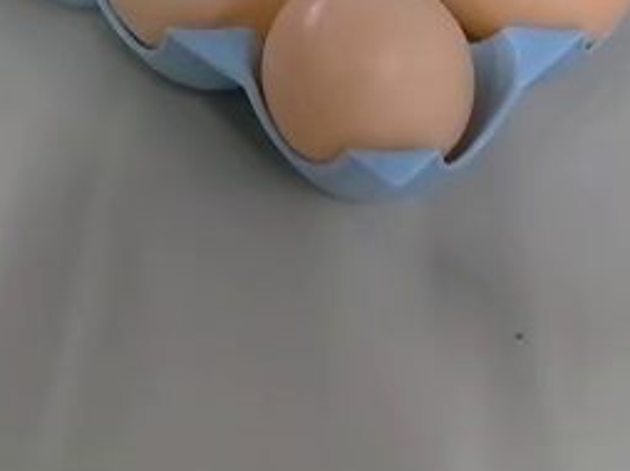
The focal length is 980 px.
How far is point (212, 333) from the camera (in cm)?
18.5
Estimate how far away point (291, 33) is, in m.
0.183
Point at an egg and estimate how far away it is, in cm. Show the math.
Pixel: (363, 53)
Endpoints: (261, 66), (472, 66)
Size in pixels = 472 - 261 = 211 px
Physical size ≈ 4.0 cm
Depth = focal length · physical size / size in pixels = 980 · 4.0 / 211 = 18.6 cm
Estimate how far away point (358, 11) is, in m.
0.181
